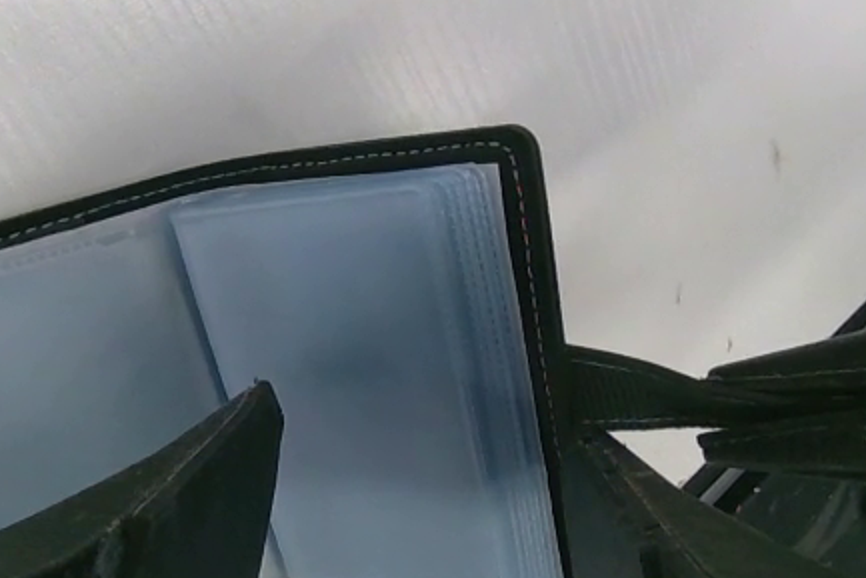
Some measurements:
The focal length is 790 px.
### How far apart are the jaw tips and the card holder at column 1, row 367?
7.9 cm

